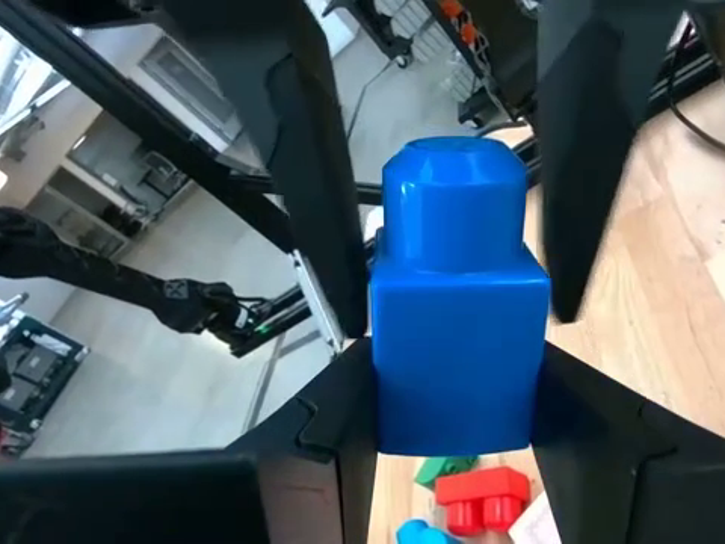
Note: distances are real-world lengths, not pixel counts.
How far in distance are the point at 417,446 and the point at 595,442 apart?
3.9cm

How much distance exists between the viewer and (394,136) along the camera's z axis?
11.053 ft

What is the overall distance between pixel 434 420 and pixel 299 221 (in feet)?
0.151

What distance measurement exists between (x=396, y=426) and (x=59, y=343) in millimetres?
5659

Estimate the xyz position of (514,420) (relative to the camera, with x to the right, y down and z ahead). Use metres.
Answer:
(0.030, 0.029, 0.093)

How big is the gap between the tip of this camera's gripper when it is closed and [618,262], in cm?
36.1

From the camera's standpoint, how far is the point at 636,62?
7.5cm

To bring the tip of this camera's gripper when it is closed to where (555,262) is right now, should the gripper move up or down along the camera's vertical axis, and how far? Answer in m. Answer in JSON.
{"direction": "up", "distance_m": 0.021}

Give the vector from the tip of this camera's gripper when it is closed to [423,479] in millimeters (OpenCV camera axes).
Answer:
(28, 145, 273)

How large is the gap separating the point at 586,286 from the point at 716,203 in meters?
0.378

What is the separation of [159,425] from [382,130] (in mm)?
2522

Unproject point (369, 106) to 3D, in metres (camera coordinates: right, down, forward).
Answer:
(0.067, -1.432, 4.243)

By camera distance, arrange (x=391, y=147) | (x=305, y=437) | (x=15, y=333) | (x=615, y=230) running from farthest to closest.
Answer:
(x=15, y=333), (x=391, y=147), (x=615, y=230), (x=305, y=437)

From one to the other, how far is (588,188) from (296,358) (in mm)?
2459

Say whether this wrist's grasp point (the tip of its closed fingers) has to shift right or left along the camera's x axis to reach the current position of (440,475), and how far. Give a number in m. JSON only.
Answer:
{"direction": "right", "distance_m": 0.040}

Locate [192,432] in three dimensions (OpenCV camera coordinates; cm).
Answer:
(-94.6, 90.4, 282.1)

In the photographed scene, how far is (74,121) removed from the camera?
16.671 ft

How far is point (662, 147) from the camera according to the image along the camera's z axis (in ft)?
1.475

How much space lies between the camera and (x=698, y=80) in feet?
1.480

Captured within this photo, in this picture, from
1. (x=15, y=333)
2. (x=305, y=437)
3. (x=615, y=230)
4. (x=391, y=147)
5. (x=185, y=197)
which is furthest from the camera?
(x=185, y=197)

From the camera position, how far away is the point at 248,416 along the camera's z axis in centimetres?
247.5

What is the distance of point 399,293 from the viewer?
83mm

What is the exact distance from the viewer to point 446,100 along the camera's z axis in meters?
3.124

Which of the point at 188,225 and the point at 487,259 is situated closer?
the point at 487,259

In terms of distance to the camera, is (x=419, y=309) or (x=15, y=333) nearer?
(x=419, y=309)

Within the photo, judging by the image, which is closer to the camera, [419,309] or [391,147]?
[419,309]

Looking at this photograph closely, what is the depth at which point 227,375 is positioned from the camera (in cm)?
296.8
